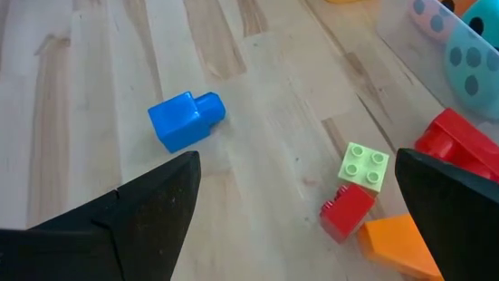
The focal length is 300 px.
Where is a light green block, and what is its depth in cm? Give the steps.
Pixel: (364, 164)
Edges: (343, 160), (384, 173)
Size in pixels = √((384 − 343)² + (173 − 160)²) = 43 px
True size ≈ 3.1 cm
Distance = focal length × true size ÷ size in pixels = 300 × 3.1 ÷ 43 = 21.6 cm
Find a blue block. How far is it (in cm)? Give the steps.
Pixel: (185, 116)
Edges: (156, 133), (221, 103)
Size in pixels = √((221 − 156)² + (133 − 103)²) = 72 px
True size ≈ 5.8 cm
Distance = focal length × true size ÷ size in pixels = 300 × 5.8 ÷ 72 = 24.2 cm
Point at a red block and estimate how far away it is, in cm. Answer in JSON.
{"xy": [344, 211], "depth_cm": 19.3}
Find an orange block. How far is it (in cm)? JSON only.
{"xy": [392, 244], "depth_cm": 18.2}
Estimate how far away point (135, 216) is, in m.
0.065
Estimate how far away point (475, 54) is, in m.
0.216
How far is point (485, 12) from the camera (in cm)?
22.1
